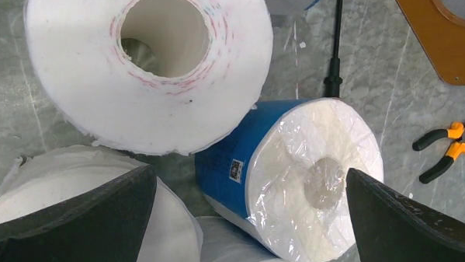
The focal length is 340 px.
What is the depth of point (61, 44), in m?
0.132
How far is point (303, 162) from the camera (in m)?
0.210
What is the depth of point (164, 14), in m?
0.171
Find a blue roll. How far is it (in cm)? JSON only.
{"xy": [292, 179], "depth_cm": 20.7}
